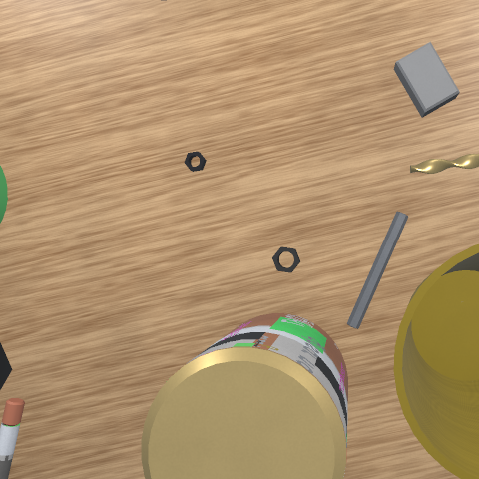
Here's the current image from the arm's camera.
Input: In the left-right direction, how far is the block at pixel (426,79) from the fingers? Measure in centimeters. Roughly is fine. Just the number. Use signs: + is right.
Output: 7
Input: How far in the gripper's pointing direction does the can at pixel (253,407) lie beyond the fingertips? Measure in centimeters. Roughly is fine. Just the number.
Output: 6
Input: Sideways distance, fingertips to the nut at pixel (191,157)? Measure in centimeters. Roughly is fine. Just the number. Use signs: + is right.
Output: -6
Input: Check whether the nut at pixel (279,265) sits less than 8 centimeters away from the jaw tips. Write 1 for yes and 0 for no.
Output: 0
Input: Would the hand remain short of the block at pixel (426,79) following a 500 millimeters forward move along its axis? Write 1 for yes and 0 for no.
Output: 0
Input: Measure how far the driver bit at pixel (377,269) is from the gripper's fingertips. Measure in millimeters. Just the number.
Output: 202
